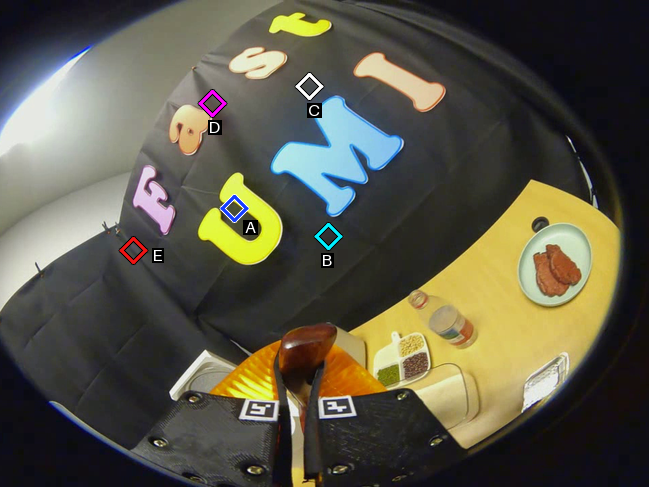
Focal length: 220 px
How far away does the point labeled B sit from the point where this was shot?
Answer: 704 millimeters
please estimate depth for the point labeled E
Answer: 732 millimeters
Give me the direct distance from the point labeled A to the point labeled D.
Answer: 499 millimeters
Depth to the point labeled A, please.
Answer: 721 millimeters
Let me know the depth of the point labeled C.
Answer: 531 millimeters
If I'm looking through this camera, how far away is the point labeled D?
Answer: 590 millimeters
